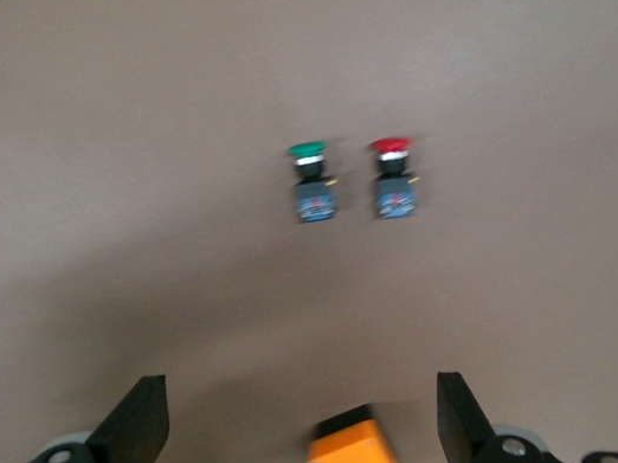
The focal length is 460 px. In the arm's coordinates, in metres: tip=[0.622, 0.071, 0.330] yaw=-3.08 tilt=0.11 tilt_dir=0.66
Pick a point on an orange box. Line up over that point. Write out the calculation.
Orange box: at (349, 462)
Spot straight below the gripper: (348, 215)
Gap right in the image: about 0.004 m
Gap up in the image: about -0.253 m
Image right, in the arm's axes = (cos(yaw), sin(yaw)) = (cos(-3.08), sin(-3.08)) = (-0.998, -0.062)
Image up, in the arm's axes = (-sin(yaw), cos(yaw)) = (0.062, -0.998)
Move = gap right * image right + gap up * image up = 0.004 * (-0.998, -0.062) + (-0.253) * (0.062, -0.998) = (-0.020, 0.252) m
Goal = tip + move = (0.622, 0.071) + (-0.020, 0.252) = (0.602, 0.323) m
Distance to move = sqrt((-0.020)^2 + 0.252^2) = 0.253 m
Already lined up (within 0.02 m)? 0.253 >= 0.02, so no
